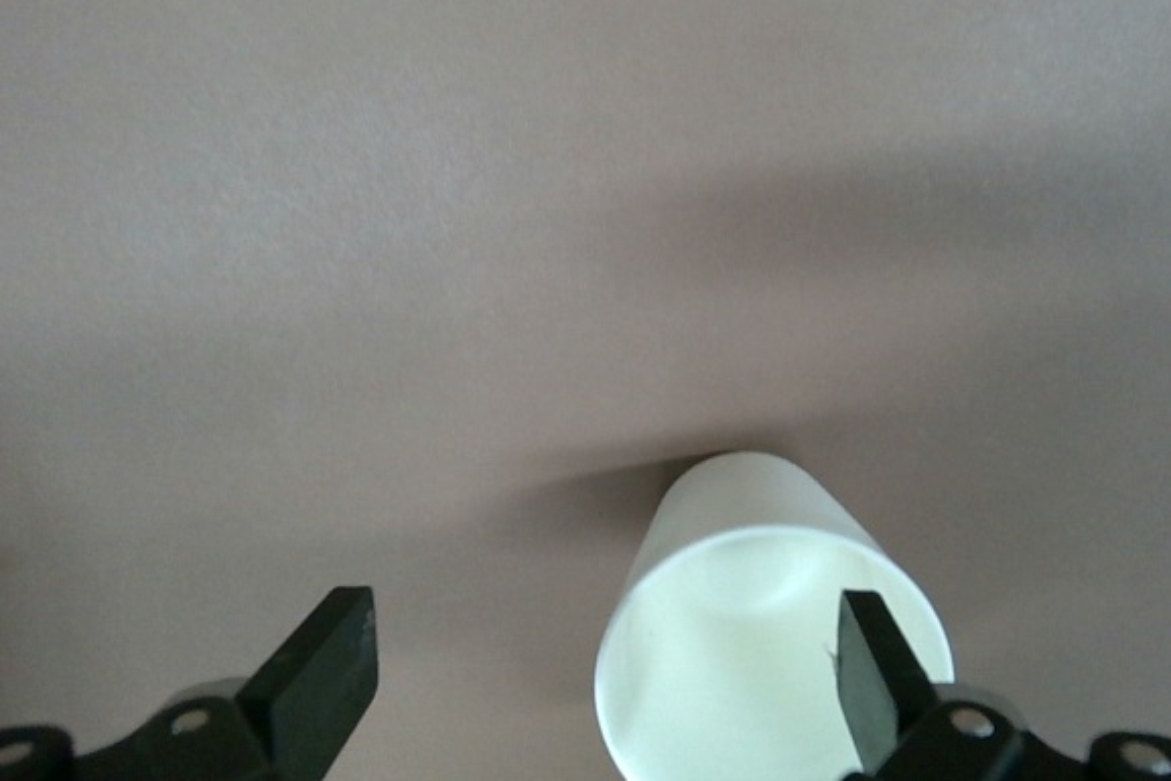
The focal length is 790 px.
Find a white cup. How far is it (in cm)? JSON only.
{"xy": [719, 713], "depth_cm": 20.6}
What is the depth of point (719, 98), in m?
0.228
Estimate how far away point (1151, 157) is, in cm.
23.0
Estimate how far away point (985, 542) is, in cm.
25.0
